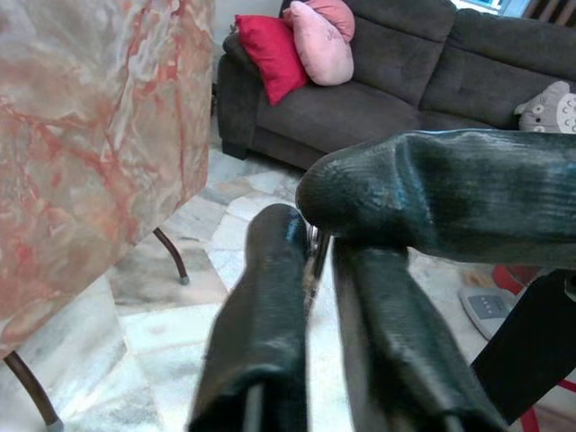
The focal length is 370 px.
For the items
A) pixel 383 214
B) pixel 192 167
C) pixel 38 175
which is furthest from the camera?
pixel 192 167

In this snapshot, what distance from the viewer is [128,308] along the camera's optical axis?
3.194ft

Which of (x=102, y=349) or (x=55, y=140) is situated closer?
(x=55, y=140)

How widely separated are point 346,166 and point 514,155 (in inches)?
1.34

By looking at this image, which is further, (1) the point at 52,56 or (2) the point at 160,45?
(2) the point at 160,45

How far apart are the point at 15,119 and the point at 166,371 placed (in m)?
0.627

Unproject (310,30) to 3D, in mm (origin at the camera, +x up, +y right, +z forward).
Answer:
(735, 78, 1435)

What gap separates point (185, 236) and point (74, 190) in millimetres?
623

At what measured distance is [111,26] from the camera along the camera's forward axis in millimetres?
601

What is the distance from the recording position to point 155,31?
0.702 meters

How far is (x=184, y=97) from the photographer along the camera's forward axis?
86.7 centimetres

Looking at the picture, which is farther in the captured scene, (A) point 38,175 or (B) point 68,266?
(B) point 68,266

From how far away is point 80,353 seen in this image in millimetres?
852

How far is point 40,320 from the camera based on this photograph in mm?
648

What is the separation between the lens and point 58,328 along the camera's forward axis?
88.4 centimetres

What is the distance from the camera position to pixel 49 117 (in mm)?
545

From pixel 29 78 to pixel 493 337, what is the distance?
990mm

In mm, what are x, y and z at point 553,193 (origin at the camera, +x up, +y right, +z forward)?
(5, 53, 73)

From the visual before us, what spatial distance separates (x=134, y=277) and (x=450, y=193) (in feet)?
3.638

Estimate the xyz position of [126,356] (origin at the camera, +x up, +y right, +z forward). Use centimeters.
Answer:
(-33.6, -39.2, 86.8)

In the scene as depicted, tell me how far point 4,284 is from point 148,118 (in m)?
0.400

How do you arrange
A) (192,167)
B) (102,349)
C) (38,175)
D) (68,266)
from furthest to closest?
(192,167)
(102,349)
(68,266)
(38,175)

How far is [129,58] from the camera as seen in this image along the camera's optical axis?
0.659m
